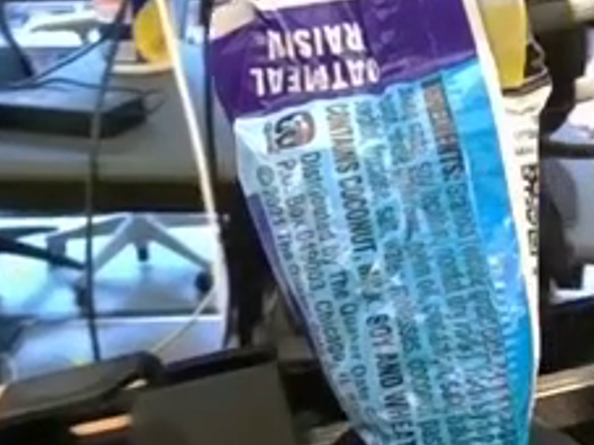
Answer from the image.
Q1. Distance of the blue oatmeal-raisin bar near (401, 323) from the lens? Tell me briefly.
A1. In this image, the depth of the blue oatmeal-raisin bar near (401, 323) is roughly 82 mm.

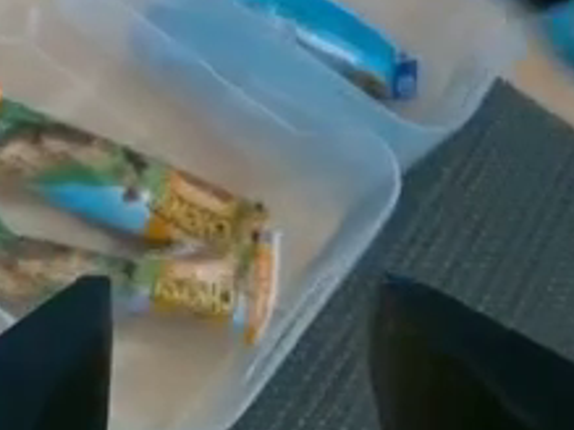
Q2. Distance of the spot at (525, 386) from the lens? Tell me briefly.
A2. In this image, the depth of the spot at (525, 386) is roughly 79 mm.

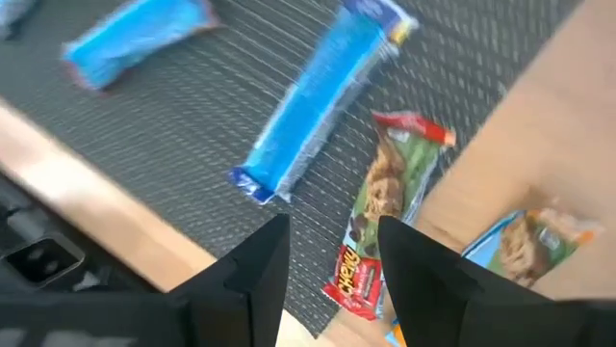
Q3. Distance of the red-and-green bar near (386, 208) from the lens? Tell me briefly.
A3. In this image, the depth of the red-and-green bar near (386, 208) is roughly 175 mm.

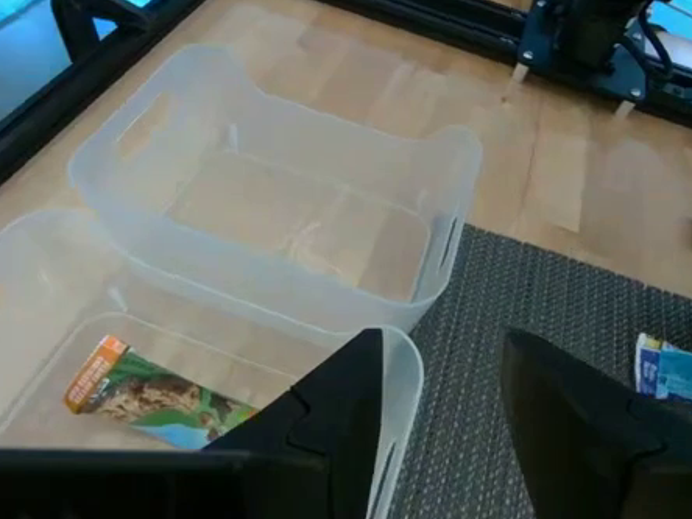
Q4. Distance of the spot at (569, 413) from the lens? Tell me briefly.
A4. In this image, the depth of the spot at (569, 413) is roughly 69 mm.

